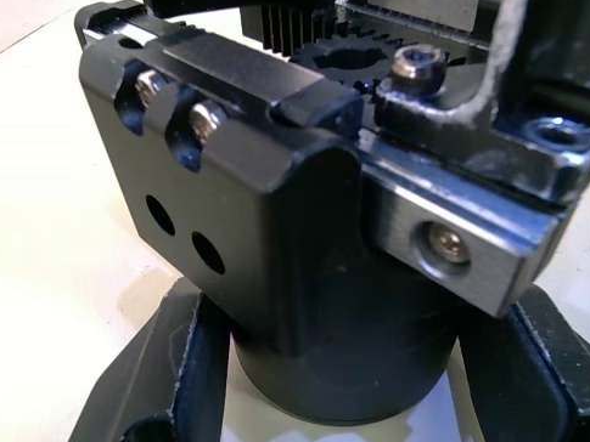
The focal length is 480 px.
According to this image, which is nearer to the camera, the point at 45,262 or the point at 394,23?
the point at 394,23

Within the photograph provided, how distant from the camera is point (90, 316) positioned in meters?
0.104

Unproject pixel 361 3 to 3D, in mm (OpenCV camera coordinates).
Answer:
(10, -33, 75)

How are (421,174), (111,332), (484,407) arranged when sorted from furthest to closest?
(111,332), (484,407), (421,174)

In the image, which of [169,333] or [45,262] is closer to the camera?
[169,333]

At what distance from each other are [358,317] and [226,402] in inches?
1.68

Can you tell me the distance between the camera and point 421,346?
0.232 ft

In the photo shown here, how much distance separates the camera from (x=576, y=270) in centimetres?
10.5

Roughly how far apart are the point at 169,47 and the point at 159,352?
0.128 ft

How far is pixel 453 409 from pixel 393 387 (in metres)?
0.019

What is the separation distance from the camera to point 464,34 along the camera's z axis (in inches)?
2.72

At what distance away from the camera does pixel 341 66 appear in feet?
0.219

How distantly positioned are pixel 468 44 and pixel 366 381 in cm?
5.1

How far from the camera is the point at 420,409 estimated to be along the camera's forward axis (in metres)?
0.086

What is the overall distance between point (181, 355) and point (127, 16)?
1.87 inches

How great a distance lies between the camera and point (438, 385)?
0.294 ft

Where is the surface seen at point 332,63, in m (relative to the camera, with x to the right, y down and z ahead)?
(0.005, -0.021, 0.067)

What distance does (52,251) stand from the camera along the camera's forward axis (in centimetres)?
11.9

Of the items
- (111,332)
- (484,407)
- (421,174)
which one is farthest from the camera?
(111,332)

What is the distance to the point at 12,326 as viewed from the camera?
0.103 meters

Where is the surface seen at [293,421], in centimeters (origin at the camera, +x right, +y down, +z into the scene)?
(0.0, 3.7, 8.7)
